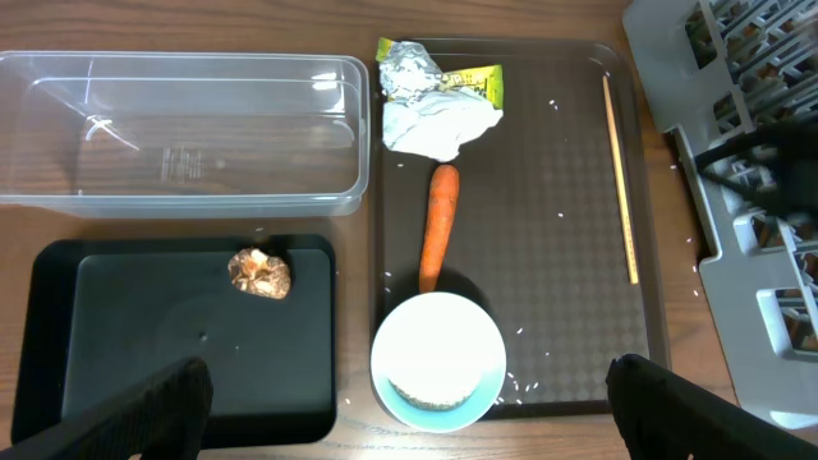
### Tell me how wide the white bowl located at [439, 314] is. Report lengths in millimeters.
About 120 millimeters

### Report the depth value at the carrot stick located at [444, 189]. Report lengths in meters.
About 0.418 meters

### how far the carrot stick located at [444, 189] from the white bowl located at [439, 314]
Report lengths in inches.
About 4.9 inches

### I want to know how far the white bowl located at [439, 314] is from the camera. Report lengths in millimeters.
About 383 millimeters

